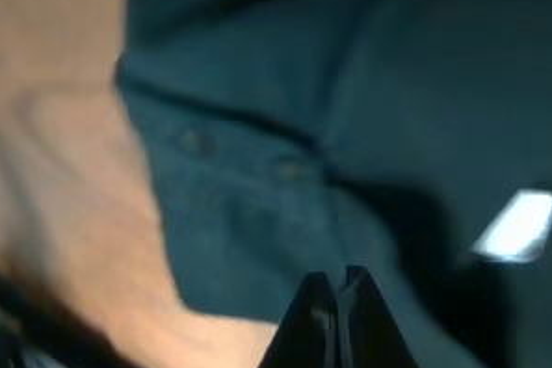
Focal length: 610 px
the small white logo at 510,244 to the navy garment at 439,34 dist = 7 cm
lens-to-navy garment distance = 18 cm
